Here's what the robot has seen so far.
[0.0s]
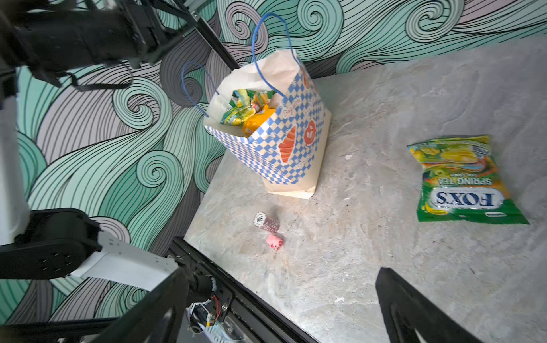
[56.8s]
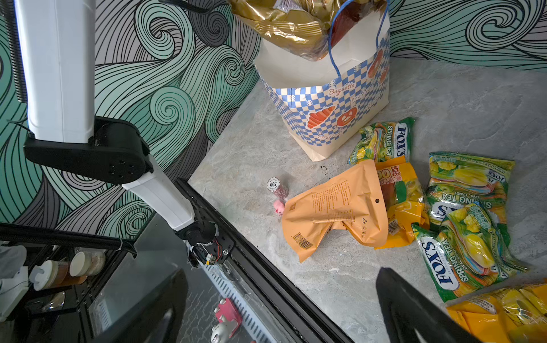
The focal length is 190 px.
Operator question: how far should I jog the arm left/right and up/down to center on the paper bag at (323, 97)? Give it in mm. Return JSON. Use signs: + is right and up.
{"right_mm": 81, "up_mm": 37}
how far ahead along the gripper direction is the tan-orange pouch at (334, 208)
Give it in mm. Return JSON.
{"answer_mm": 283}
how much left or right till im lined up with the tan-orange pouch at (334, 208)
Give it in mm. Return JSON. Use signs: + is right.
{"right_mm": 122}
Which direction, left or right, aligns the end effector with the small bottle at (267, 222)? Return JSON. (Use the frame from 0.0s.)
{"answer": "left"}
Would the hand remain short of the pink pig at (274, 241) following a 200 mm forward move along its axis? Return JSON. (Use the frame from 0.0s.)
{"answer": true}
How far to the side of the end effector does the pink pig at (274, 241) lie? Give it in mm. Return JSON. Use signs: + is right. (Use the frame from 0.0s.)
{"right_mm": -11}
